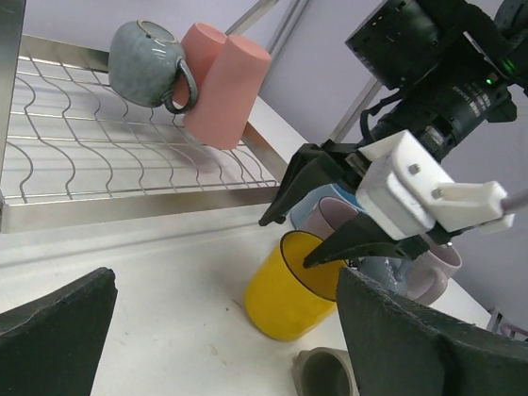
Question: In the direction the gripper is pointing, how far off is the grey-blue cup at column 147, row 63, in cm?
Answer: The fingertips would draw level with the grey-blue cup at column 147, row 63 after a forward move of 36.0 cm.

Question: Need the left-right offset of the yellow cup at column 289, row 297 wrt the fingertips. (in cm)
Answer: In the left-right direction, the yellow cup at column 289, row 297 is displaced from the claw by 5.7 cm to the right.

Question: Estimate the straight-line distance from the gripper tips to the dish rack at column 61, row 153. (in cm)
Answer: The Euclidean distance from the gripper fingertips to the dish rack at column 61, row 153 is 36.1 cm.

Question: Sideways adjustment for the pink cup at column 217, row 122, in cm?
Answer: Seen from the wrist camera, the pink cup at column 217, row 122 is offset from the fingertips by 1.7 cm to the left.

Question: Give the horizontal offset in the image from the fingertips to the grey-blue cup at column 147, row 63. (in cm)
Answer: The off-center distance of the grey-blue cup at column 147, row 63 from the gripper centerline is 10.1 cm to the left.

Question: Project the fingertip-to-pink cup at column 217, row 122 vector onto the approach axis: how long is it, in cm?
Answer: To be level with the pink cup at column 217, row 122, the gripper must still advance 33.8 cm.

